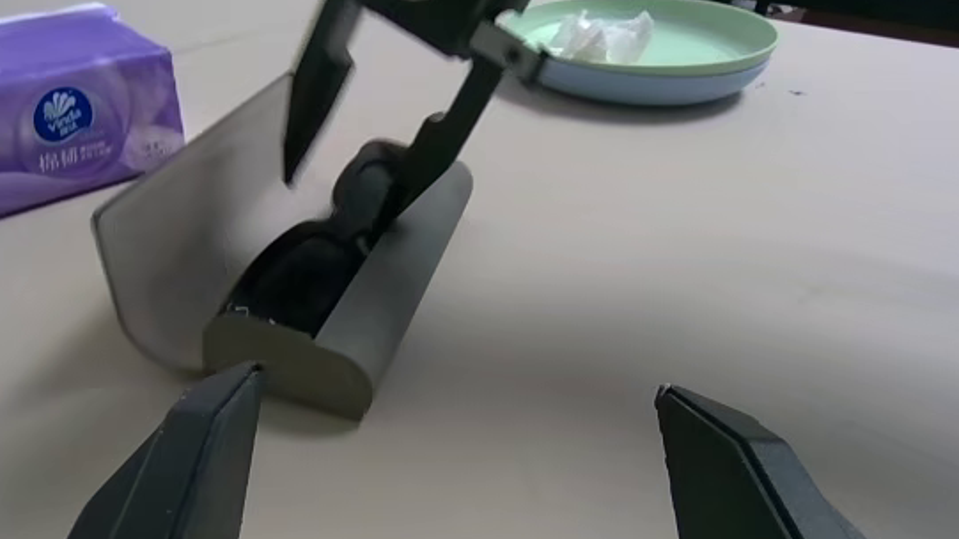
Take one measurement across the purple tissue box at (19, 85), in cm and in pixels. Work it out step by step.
Real size ≈ 9.3 cm
Edges: (9, 18), (37, 206)
Size in pixels = √((37 − 9)² + (206 − 18)²) = 190 px
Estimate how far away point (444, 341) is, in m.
0.270
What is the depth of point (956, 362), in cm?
26.4
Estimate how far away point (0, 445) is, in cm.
22.4
